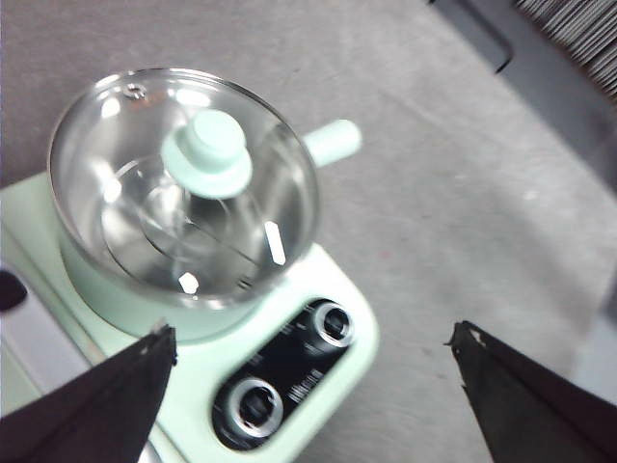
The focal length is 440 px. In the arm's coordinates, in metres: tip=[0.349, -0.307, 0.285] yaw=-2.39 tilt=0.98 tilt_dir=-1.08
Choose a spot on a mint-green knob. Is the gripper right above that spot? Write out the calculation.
Mint-green knob: pixel (206, 158)
Going straight down, the gripper lands at: (209, 440)
Offset right in the picture ≈ -0.036 m
Offset up in the picture ≈ 0.117 m
Picture right, in the arm's axes = (cos(yaw), sin(yaw)) = (cos(-2.39), sin(-2.39)) = (-0.731, -0.683)
Picture up, in the arm's axes = (-sin(yaw), cos(yaw)) = (0.683, -0.731)
Move = offset right × picture right + offset up × picture up = -0.036 × (-0.731, -0.683) + 0.117 × (0.683, -0.731) = (0.106, -0.061) m
Goal = tip + move = (0.349, -0.307) + (0.106, -0.061) = (0.455, -0.368) m
Distance to move = √(0.106² + (-0.061)²) = 0.122 m
Lined up (within 0.02 m)? 0.122 ≥ 0.02, so no
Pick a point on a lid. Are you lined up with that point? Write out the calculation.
Lid: pixel (185, 183)
Going straight down, the gripper lands at: (209, 440)
Offset right in the picture ≈ -0.044 m
Offset up in the picture ≈ 0.108 m
Picture right, in the arm's axes = (cos(yaw), sin(yaw)) = (cos(-2.39), sin(-2.39)) = (-0.731, -0.683)
Picture up, in the arm's axes = (-sin(yaw), cos(yaw)) = (0.683, -0.731)
Move = offset right × picture right + offset up × picture up = -0.044 × (-0.731, -0.683) + 0.108 × (0.683, -0.731) = (0.106, -0.049) m
Goal = tip + move = (0.349, -0.307) + (0.106, -0.049) = (0.455, -0.356) m
Distance to move = √(0.106² + (-0.049)²) = 0.117 m
Lined up (within 0.02 m)? 0.117 ≥ 0.02, so no
